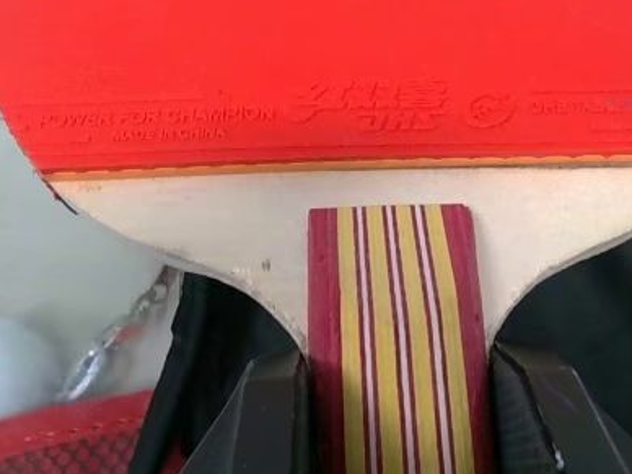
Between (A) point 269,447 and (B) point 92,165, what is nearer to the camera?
(A) point 269,447

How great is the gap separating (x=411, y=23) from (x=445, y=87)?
0.013 m

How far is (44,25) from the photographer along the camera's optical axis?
0.114 m

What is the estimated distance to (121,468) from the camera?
0.566 feet

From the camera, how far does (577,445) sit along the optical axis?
0.205 ft

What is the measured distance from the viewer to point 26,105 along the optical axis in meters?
0.111

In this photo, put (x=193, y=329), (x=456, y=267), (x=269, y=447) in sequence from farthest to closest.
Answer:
(x=193, y=329), (x=456, y=267), (x=269, y=447)

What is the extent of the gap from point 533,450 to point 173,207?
66 millimetres

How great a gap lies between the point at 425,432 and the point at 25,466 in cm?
14.2

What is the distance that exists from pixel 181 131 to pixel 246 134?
0.011 metres

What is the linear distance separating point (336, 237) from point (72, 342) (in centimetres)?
15.6

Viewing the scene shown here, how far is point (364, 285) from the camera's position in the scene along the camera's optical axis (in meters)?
0.089

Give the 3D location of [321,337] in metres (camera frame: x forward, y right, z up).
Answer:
(0.086, 0.001, -0.014)

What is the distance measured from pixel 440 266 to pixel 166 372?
4.21 inches

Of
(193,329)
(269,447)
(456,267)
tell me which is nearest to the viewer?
(269,447)

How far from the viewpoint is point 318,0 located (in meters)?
0.113

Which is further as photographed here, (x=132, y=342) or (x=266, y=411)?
(x=132, y=342)

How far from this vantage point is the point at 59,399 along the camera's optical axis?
0.654ft

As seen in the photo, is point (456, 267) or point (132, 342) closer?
point (456, 267)

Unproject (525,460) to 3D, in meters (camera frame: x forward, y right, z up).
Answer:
(0.067, 0.023, -0.024)

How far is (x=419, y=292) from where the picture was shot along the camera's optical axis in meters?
0.088

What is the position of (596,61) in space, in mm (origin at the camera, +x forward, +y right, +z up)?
(111, 48, 30)

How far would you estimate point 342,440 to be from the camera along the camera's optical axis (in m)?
0.078
